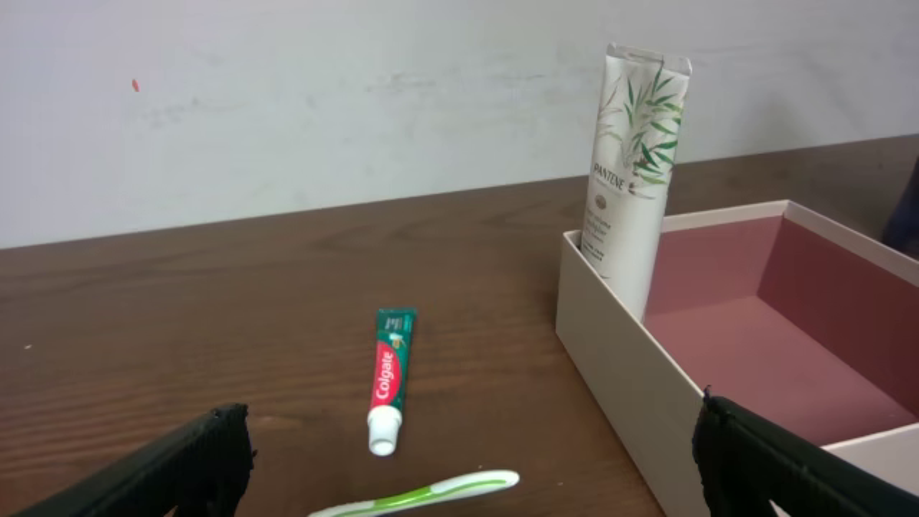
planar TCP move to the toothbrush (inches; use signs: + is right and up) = [+0.3, -6.1]
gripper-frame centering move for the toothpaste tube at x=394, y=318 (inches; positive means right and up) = [-2.3, -5.6]
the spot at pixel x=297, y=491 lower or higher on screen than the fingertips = lower
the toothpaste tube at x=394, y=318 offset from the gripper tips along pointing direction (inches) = 10.1
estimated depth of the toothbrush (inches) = 10.3
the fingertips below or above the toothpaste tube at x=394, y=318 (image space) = below
